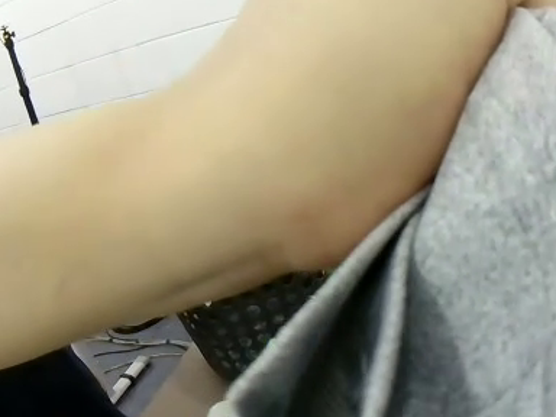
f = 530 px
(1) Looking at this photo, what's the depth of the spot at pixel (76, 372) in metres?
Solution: 0.60 m
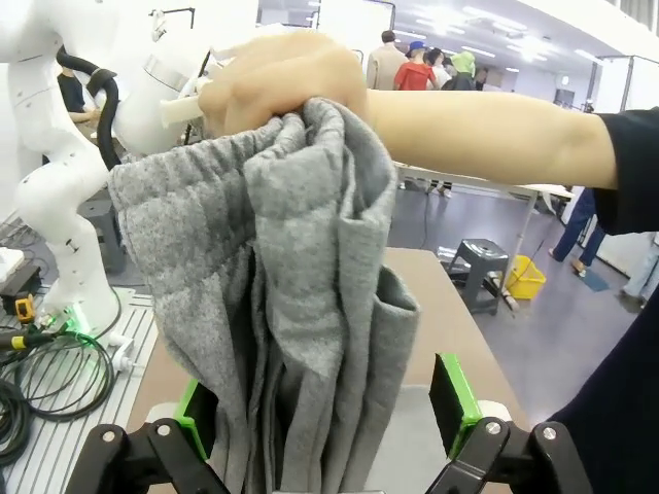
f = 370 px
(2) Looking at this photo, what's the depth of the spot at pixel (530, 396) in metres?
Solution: 1.56 m
